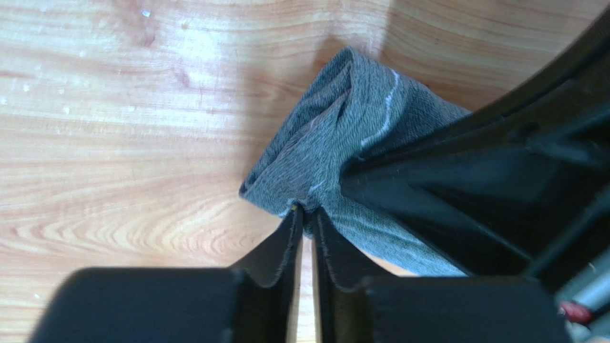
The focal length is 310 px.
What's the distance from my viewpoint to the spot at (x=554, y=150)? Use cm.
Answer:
8.4 cm
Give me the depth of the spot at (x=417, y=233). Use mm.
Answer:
132 mm
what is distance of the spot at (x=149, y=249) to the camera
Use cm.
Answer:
17.5 cm
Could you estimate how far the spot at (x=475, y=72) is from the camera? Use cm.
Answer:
14.6 cm
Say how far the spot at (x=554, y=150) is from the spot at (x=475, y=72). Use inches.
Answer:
3.0 in
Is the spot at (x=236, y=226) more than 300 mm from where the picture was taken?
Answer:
no
